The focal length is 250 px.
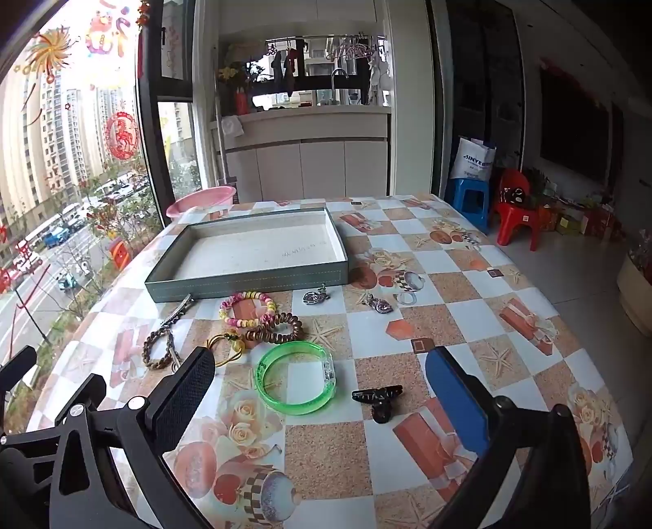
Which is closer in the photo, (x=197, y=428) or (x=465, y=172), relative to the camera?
(x=197, y=428)

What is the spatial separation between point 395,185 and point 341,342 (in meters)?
1.482

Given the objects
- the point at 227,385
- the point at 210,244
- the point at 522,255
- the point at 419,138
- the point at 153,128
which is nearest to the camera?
the point at 227,385

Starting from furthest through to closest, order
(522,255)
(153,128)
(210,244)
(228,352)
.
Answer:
1. (522,255)
2. (153,128)
3. (210,244)
4. (228,352)

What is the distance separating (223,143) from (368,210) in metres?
1.315

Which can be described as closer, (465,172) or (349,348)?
(349,348)

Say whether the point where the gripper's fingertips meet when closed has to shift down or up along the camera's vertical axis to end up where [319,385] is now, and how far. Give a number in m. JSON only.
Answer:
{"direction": "down", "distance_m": 0.061}

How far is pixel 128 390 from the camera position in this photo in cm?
19.3

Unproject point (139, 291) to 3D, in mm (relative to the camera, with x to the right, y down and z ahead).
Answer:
(-295, 22, 334)

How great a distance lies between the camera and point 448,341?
0.784 feet

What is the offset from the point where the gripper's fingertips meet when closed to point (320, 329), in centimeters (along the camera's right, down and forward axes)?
(0.0, 2.0, 14.0)

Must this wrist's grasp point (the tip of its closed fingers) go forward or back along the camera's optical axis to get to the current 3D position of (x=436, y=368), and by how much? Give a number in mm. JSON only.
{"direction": "back", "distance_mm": 37}

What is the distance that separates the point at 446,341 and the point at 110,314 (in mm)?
459

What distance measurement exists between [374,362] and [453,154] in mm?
1726

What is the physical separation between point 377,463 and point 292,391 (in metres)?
0.099

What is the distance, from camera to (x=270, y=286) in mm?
319

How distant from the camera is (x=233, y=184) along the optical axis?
1.479m

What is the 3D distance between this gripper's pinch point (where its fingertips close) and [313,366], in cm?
11.2

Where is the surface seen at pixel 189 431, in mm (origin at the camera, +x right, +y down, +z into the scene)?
(-114, 135, 167)

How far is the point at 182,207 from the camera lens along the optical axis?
123.4 centimetres

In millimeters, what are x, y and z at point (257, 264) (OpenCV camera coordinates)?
(-95, -21, 376)

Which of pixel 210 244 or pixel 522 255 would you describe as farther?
pixel 522 255

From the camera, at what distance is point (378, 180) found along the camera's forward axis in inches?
62.51

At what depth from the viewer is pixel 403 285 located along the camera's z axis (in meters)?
0.323

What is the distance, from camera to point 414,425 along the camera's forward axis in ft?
0.556

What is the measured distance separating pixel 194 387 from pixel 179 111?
5.830ft

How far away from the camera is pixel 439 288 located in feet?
1.028
